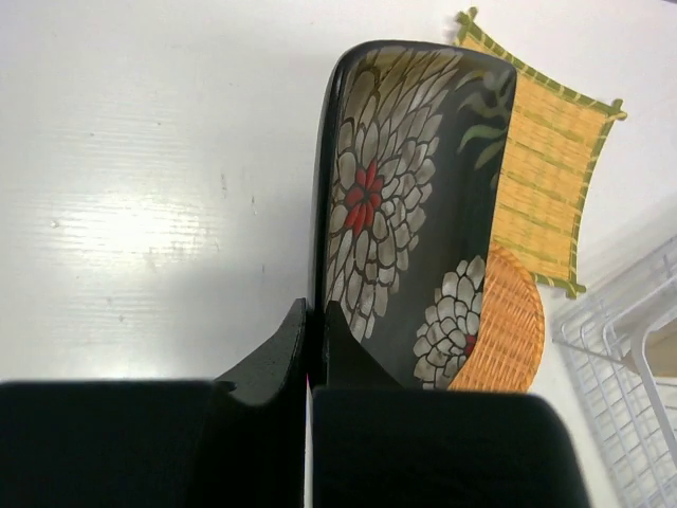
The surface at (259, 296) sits 33.6 cm from the camera.
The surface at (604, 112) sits 43.9 cm from the camera.
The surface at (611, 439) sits 46.9 cm from the camera.
